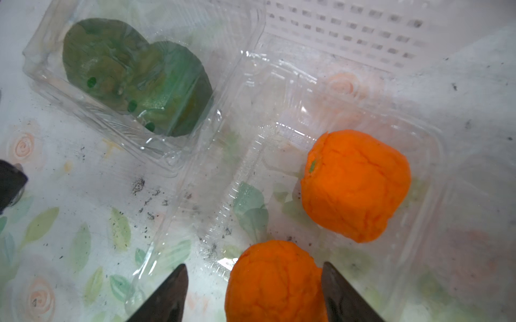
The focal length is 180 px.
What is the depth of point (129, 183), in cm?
19.0
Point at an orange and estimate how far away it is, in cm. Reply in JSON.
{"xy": [355, 182], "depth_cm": 10.7}
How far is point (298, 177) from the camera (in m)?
0.159
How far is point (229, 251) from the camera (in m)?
0.161
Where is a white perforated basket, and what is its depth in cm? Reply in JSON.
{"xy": [393, 35], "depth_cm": 11.1}
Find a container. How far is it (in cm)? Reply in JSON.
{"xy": [283, 109], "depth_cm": 16.9}
